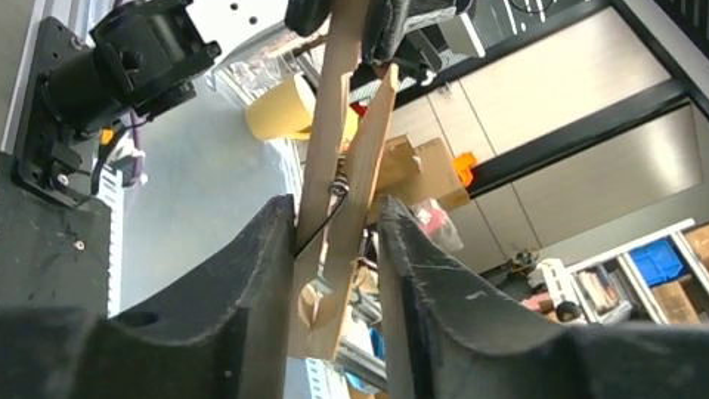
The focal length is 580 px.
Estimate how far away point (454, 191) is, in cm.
420.7
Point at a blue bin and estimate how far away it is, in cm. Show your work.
Position in the image: (659, 263)
Edges: (640, 271), (677, 252)
Span in pixels = √((677 - 640)² + (271 - 252)²) = 42 px
Physical span ≈ 25.3 cm
Distance = focal length × physical span / span in pixels = 580 × 25.3 / 42 = 349.4 cm
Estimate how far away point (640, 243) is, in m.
3.62
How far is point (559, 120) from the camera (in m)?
4.28
